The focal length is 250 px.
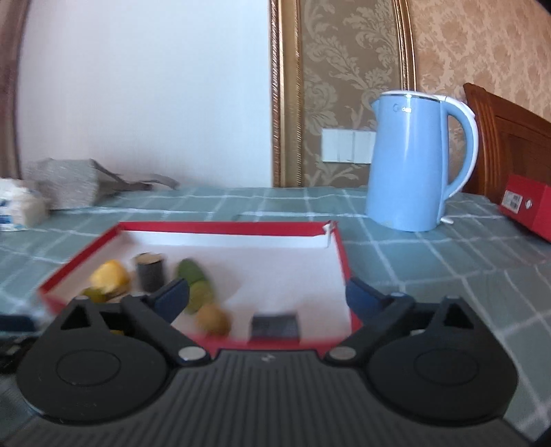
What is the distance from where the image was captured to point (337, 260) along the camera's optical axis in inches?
11.14

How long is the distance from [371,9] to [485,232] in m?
0.658

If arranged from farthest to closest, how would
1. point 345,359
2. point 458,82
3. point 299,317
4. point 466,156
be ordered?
point 458,82 > point 466,156 > point 299,317 > point 345,359

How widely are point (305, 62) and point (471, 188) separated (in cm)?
65.3

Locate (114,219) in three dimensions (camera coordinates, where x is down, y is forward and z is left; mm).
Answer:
(4, 464, 315)

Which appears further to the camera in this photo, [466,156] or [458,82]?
[458,82]

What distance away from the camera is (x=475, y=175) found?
0.613 metres

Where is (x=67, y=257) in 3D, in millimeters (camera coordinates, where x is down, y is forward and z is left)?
(64, 312, 316)

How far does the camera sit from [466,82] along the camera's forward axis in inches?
23.28

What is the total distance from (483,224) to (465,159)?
17.8 centimetres

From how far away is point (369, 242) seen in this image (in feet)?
1.184

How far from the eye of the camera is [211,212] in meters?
0.486

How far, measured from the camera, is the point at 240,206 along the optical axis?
0.519m

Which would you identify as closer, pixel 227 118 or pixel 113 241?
pixel 113 241

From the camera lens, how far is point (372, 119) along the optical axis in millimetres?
632

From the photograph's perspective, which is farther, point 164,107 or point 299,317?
point 164,107

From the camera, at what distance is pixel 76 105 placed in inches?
28.81

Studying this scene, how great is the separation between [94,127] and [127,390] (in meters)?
1.025

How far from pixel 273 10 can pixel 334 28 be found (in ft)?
0.573

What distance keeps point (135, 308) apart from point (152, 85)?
2.815 ft

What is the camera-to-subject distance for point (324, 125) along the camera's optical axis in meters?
0.648

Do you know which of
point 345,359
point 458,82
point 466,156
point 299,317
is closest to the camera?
point 345,359

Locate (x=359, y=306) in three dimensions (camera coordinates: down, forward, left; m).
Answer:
(0.042, 0.110, -0.043)
